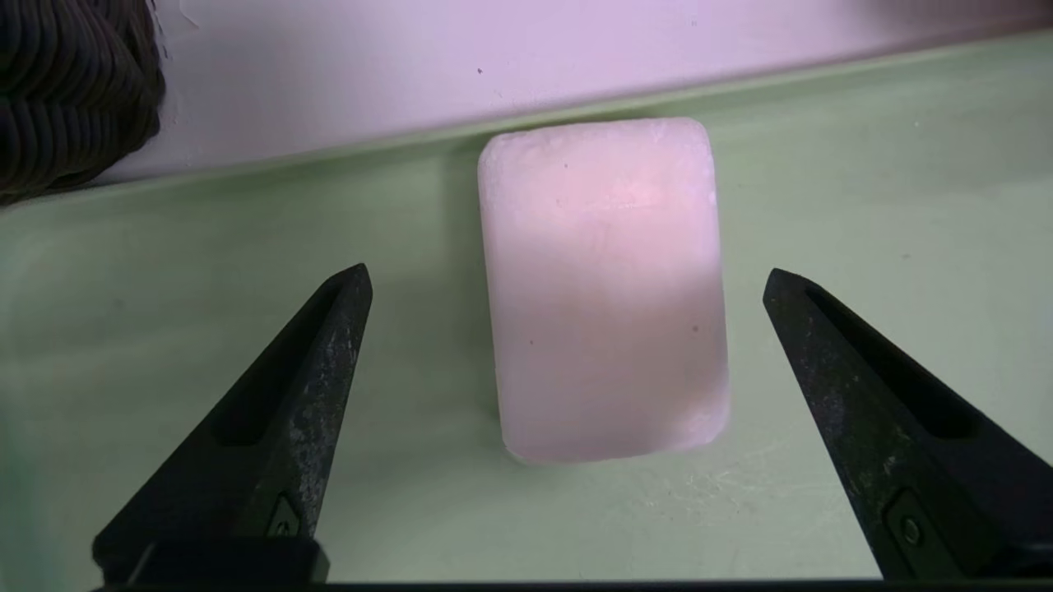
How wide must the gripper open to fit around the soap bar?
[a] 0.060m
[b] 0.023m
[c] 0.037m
a
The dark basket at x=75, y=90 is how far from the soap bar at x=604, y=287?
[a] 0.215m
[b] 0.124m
b
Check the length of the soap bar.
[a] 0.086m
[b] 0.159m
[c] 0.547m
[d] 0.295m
a
